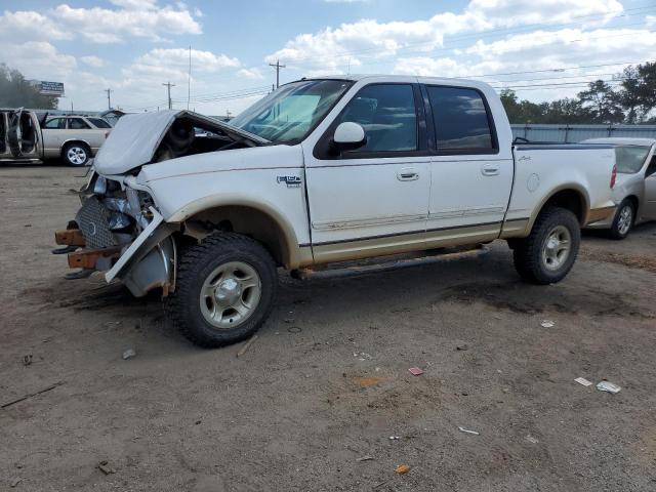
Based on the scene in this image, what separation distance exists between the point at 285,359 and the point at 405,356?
0.91 metres

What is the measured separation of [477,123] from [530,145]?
0.85 meters

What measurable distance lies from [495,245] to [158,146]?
571cm

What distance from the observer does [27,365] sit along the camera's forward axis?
3.89 meters

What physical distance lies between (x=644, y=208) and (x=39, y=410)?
949 cm

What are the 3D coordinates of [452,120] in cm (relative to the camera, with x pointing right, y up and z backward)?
(115, 116, -514)

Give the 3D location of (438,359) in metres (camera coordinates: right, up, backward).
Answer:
(0.83, -0.85, -4.19)

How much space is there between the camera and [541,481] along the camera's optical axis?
2.81 m

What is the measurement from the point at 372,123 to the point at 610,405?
2.73m

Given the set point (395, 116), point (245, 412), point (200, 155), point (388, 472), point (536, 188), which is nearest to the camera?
point (388, 472)

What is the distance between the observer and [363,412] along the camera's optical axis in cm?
340

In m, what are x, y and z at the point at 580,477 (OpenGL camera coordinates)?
(1.29, -1.18, -2.84)

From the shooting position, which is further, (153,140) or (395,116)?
(395,116)

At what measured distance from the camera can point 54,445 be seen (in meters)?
2.99

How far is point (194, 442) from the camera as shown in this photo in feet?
10.0

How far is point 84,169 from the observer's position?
18.1 m

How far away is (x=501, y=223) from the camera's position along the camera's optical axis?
5551mm

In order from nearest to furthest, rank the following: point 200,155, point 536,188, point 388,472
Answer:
1. point 388,472
2. point 200,155
3. point 536,188

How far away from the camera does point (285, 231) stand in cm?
425

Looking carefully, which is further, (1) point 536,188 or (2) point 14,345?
(1) point 536,188

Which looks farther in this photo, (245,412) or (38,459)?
(245,412)

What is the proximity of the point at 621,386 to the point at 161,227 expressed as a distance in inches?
132

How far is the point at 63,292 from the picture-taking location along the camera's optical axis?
544cm
